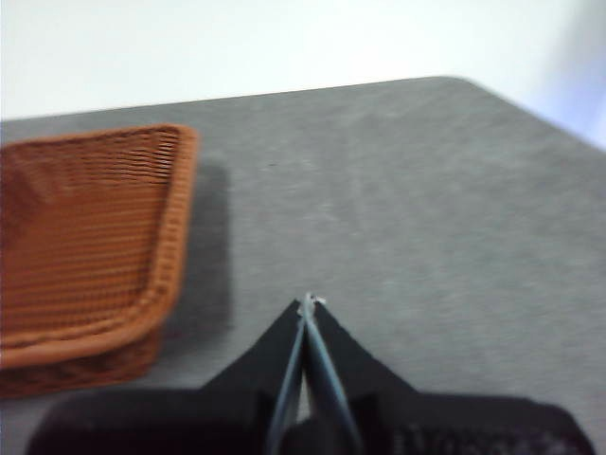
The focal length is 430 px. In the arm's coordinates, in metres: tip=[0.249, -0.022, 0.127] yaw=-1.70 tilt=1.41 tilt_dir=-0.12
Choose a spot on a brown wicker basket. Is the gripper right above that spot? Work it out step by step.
Brown wicker basket: pixel (90, 246)
Where the gripper would land: below the image
Gap right in the image ≈ -0.185 m
Gap up in the image ≈ 0.192 m
Image right, in the arm's axes = (cos(yaw), sin(yaw)) = (cos(-1.70), sin(-1.70)) = (-0.129, -0.992)
Image up, in the arm's axes = (-sin(yaw), cos(yaw)) = (0.992, -0.129)
Move = gap right × image right + gap up × image up = -0.185 × (-0.129, -0.992) + 0.192 × (0.992, -0.129) = (0.214, 0.159) m
Target = tip + move = (0.249, -0.022) + (0.214, 0.159) = (0.463, 0.137) m
Length of the move = √(0.214² + 0.159²) = 0.267 m
Lined up (within 0.02 m)? 0.267 ≥ 0.02, so no
